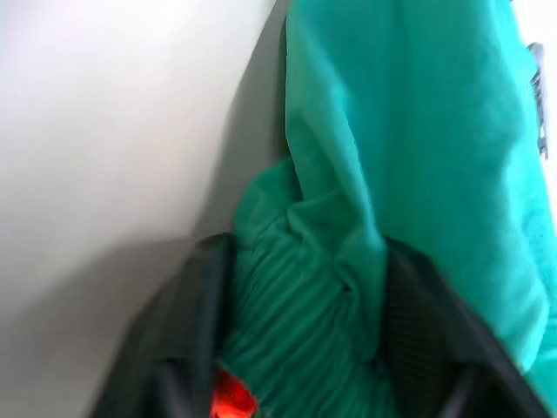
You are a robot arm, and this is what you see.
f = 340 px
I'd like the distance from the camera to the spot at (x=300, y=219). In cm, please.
8.5 centimetres

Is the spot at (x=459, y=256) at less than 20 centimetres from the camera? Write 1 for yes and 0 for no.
1

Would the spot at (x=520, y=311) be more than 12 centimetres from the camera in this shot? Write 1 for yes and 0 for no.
0

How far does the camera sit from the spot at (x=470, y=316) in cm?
6.5 centimetres

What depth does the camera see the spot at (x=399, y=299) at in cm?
7.0 centimetres

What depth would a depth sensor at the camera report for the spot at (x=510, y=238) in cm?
9.1 centimetres

